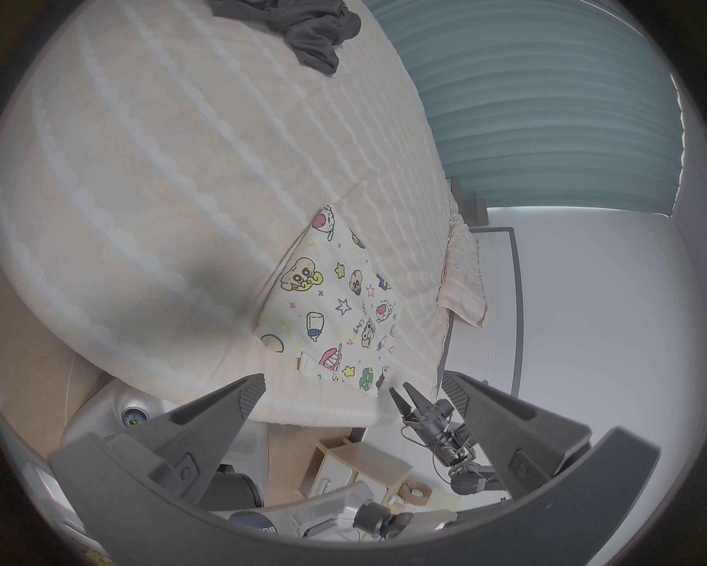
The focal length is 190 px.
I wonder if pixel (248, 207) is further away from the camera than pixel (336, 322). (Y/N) N
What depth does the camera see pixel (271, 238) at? 21.2 centimeters
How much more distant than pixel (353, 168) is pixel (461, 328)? 71.3 centimeters
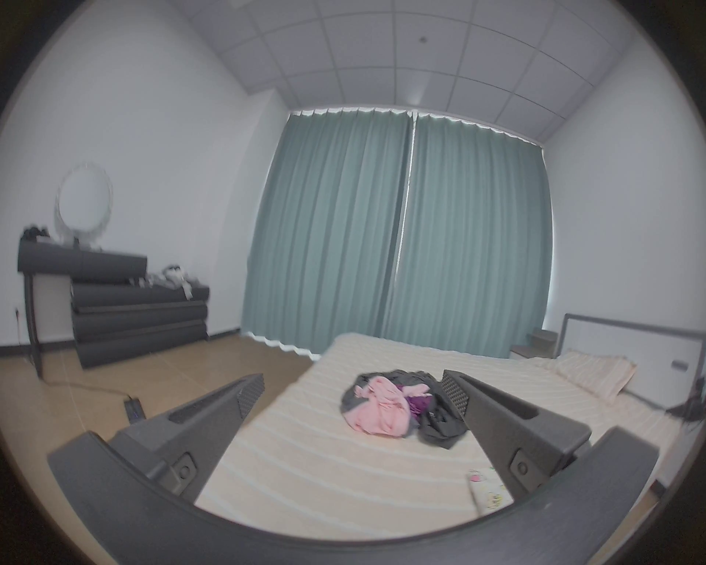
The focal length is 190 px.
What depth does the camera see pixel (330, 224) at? 184.9 centimeters
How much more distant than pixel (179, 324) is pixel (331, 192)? 57.5 centimeters
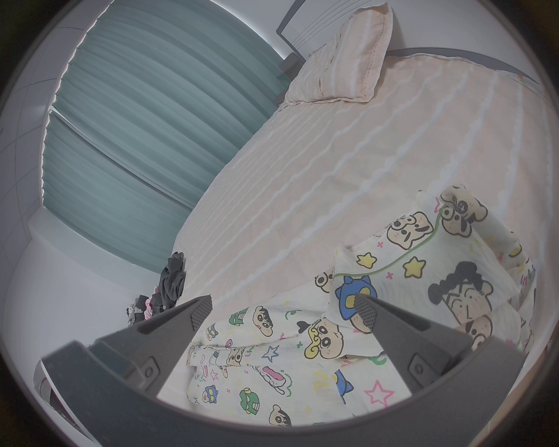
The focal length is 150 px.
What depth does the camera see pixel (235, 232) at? 41.4 centimeters
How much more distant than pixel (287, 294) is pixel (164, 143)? 90.4 centimeters
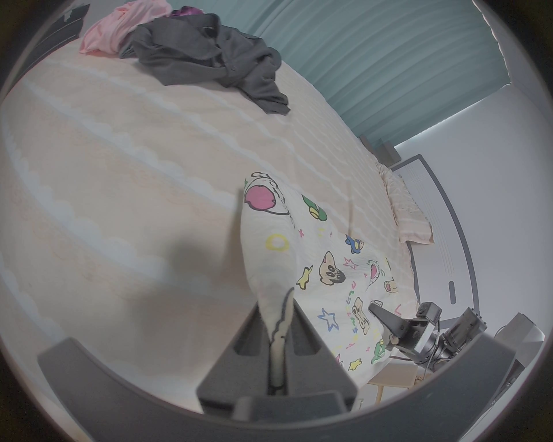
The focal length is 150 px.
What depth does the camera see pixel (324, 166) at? 30.9 centimeters
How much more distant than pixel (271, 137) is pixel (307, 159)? 4.9 centimeters
